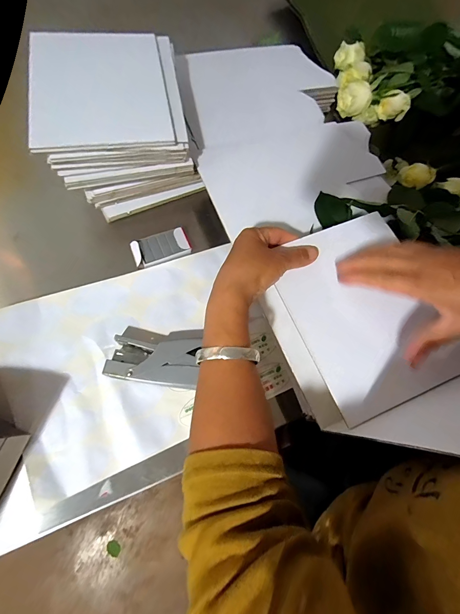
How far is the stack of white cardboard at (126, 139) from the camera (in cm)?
40.3
